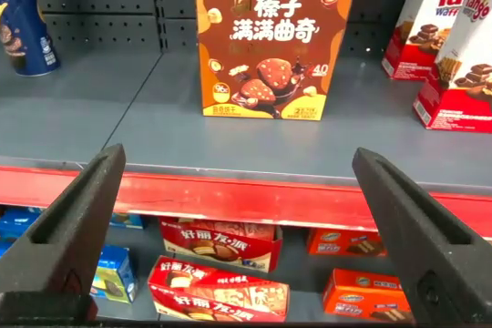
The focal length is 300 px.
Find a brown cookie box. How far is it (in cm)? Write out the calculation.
Pixel: (271, 55)
Endpoints: (199, 60), (335, 60)
Apparent size = 335 - 199 = 136 px
True size ≈ 13.3 cm
Depth = focal length * true size / apparent size = 300 * 13.3 / 136 = 29.3 cm
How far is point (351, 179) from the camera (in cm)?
27.3
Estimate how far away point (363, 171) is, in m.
0.117
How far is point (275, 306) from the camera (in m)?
0.485
